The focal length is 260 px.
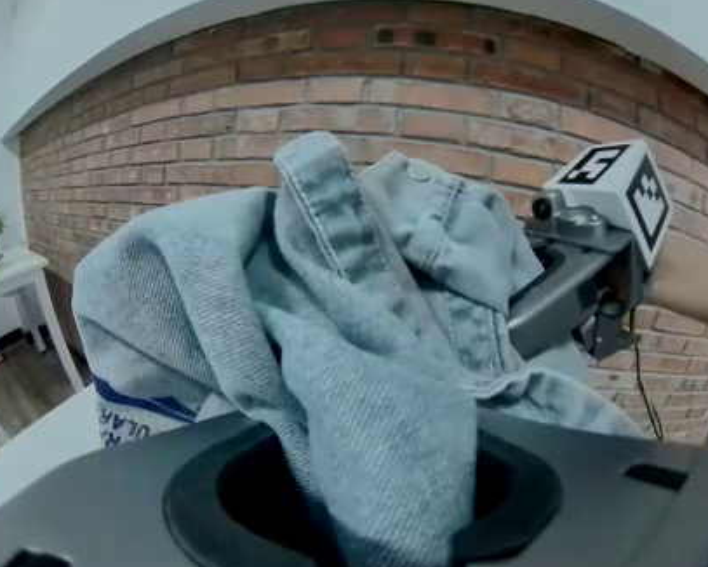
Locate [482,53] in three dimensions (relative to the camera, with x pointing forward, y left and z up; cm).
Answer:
(35.0, -23.0, 41.9)

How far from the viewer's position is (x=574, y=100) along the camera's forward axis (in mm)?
330

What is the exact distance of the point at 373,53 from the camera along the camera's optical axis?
398 mm

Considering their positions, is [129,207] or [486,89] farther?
[129,207]

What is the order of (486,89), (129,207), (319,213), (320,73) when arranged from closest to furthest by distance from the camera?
(319,213) → (486,89) → (320,73) → (129,207)

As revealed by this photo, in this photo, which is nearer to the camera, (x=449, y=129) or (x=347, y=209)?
(x=347, y=209)

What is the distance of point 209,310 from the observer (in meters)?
0.070

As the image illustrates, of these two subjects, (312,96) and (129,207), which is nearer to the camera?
(312,96)

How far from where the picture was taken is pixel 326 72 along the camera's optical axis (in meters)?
0.431

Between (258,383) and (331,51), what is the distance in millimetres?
595

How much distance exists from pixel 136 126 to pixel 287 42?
529mm

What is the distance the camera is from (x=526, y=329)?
12.2cm

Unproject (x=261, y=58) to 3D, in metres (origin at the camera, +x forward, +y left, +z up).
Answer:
(0.445, 0.204, 0.486)

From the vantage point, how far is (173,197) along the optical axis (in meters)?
0.614

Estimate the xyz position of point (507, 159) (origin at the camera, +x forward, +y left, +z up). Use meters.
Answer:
(0.405, -0.276, 0.225)

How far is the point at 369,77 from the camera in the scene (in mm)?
417

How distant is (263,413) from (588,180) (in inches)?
9.41

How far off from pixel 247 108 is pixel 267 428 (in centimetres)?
63.4

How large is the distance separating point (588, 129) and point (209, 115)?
2.651ft

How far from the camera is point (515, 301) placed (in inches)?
5.16

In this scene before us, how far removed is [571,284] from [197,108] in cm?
77.3

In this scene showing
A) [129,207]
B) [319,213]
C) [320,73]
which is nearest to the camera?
[319,213]

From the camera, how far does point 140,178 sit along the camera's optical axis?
0.627 m
